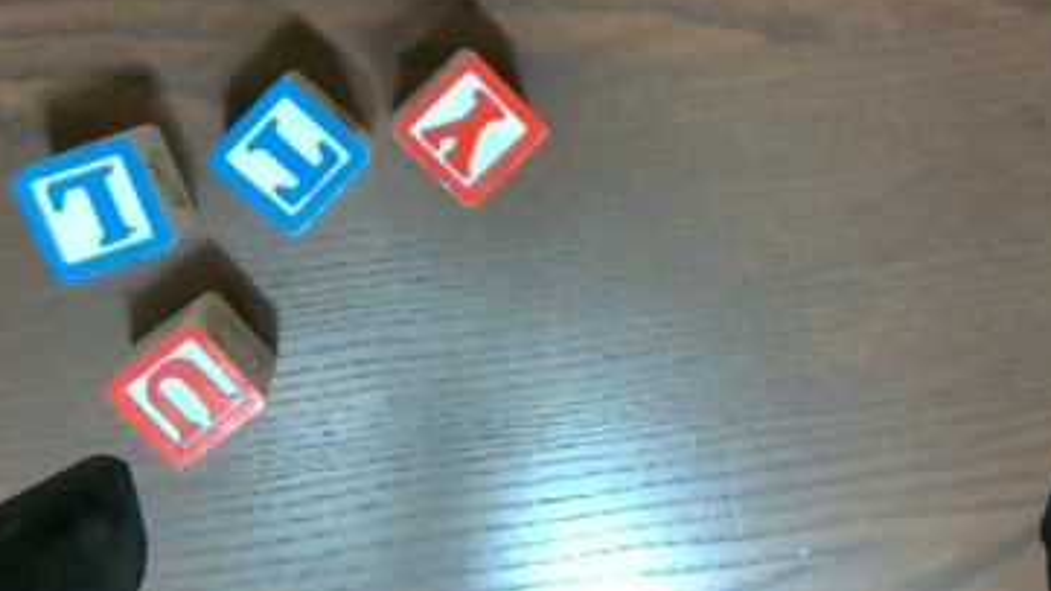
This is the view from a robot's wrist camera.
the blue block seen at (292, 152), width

The blue block seen at (292, 152): about 3.2cm.

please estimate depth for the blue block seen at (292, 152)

Estimated at 24.0cm.

